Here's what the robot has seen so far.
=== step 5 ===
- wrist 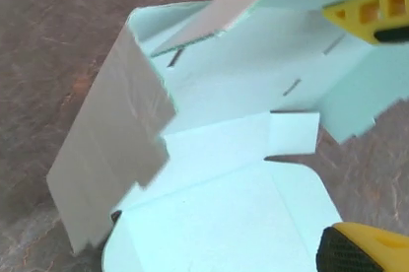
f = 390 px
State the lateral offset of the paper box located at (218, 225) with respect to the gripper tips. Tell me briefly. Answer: Estimate: 4.0 centimeters to the right.
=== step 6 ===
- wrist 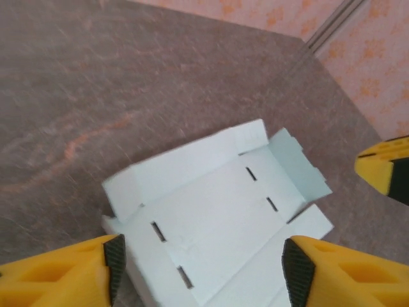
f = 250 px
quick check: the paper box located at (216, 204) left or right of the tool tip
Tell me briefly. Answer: Pretty sure it's right.
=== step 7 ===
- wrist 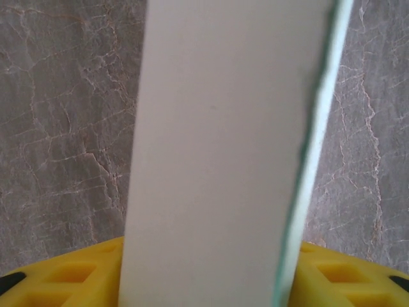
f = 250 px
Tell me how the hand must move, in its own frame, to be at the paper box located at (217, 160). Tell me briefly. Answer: 0.3 centimeters to the right, 4.5 centimeters up and 1.7 centimeters back.
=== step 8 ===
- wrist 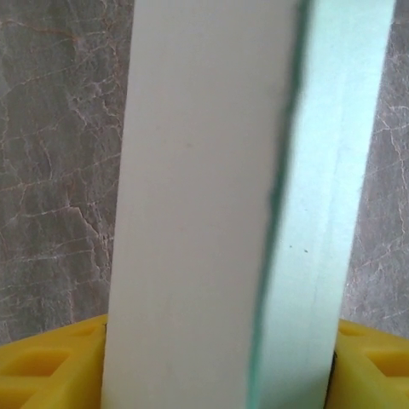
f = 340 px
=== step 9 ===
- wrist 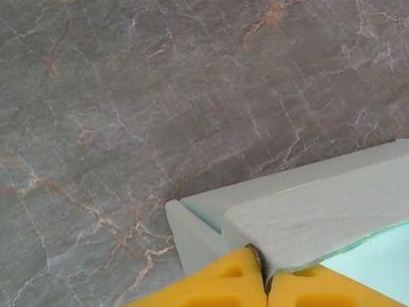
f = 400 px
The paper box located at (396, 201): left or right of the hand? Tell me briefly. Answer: That's right.
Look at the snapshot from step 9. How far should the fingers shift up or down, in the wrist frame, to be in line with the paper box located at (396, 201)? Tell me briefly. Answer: Just 1.2 centimeters up.
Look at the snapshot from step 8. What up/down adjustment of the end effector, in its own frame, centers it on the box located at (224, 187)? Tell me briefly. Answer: I'd say 4.9 centimeters up.
